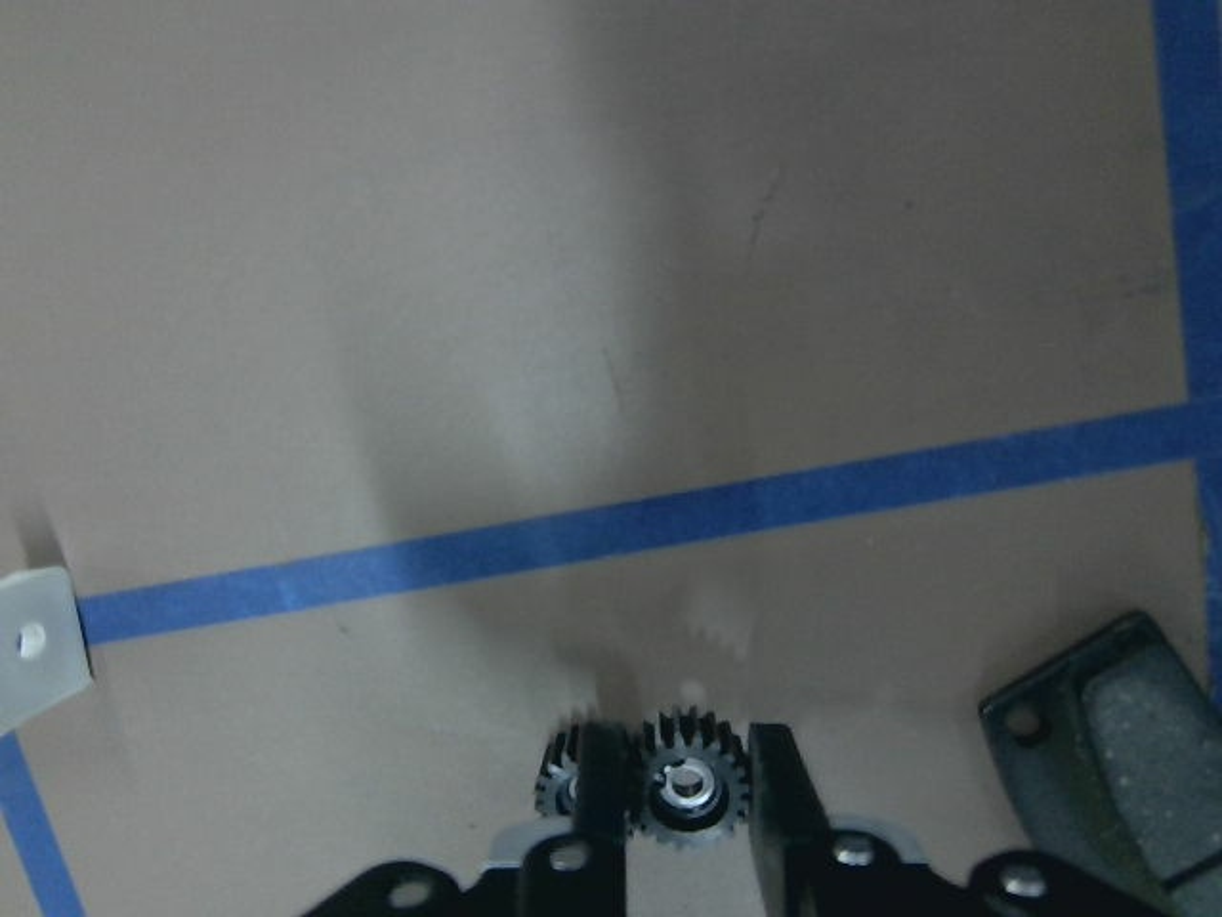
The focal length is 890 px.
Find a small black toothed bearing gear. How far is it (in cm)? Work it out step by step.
Position in the image: (694, 759)
Opposite edges: (694, 707), (694, 845)
Size in the image = 845 - 707 = 138 px
Physical size ≈ 2.4 cm
Distance = focal length * physical size / size in the image = 890 * 2.4 / 138 = 15.5 cm
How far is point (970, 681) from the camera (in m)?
0.168
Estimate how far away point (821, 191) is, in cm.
15.0
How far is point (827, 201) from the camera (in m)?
0.151
